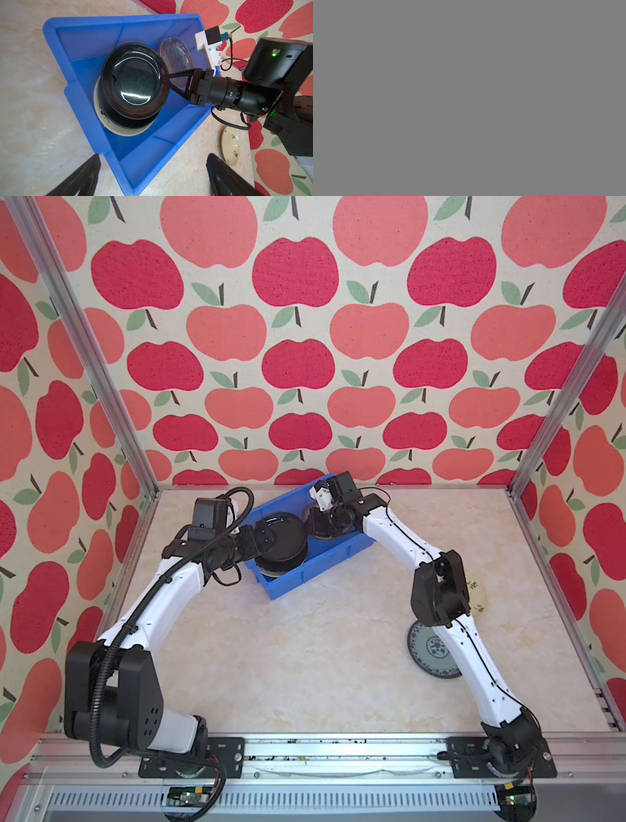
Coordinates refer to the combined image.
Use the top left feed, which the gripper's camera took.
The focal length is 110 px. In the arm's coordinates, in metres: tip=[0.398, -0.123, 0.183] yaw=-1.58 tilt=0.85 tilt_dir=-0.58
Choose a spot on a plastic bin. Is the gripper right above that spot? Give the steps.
Plastic bin: pixel (81, 95)
Spot straight below the gripper: (111, 137)
Error right in the image ≈ -0.061 m
Error up in the image ≈ 0.060 m
Image right, in the arm's axes = (cos(yaw), sin(yaw)) = (cos(-1.58), sin(-1.58)) = (-0.009, -1.000)
Image up, in the arm's axes = (-sin(yaw), cos(yaw)) = (1.000, -0.009)
Move = error right · image right + error up · image up = -0.061 · (-0.009, -1.000) + 0.060 · (1.000, -0.009) = (0.061, 0.060) m
New position = tip + move = (0.398, -0.123) + (0.061, 0.060) = (0.459, -0.063) m
Distance to move = √(0.061² + 0.060²) = 0.086 m
Lined up (within 0.02 m)? 0.086 ≥ 0.02, so no
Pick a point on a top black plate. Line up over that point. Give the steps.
Top black plate: pixel (133, 81)
Spot straight below the gripper: (111, 137)
Error right in the image ≈ 0.026 m
Error up in the image ≈ 0.108 m
Image right, in the arm's axes = (cos(yaw), sin(yaw)) = (cos(-1.58), sin(-1.58)) = (-0.009, -1.000)
Image up, in the arm's axes = (-sin(yaw), cos(yaw)) = (1.000, -0.009)
Move = error right · image right + error up · image up = 0.026 · (-0.009, -1.000) + 0.108 · (1.000, -0.009) = (0.108, -0.027) m
New position = tip + move = (0.398, -0.123) + (0.108, -0.027) = (0.506, -0.150) m
Distance to move = √(0.108² + (-0.027)²) = 0.111 m
Lined up before moving (within 0.02 m)? 0.111 ≥ 0.02, so no
